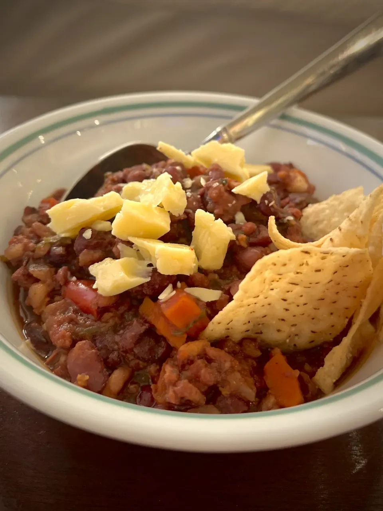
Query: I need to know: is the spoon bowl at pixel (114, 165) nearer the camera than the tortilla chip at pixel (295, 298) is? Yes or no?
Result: No.
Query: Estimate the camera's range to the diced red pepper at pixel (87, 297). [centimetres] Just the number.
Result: 22.6
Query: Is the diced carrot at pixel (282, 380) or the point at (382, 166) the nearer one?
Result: diced carrot at pixel (282, 380)
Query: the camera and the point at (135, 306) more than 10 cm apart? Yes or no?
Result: Yes.
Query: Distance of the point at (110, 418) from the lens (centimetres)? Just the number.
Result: 17.6
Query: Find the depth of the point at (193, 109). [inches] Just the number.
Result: 12.5
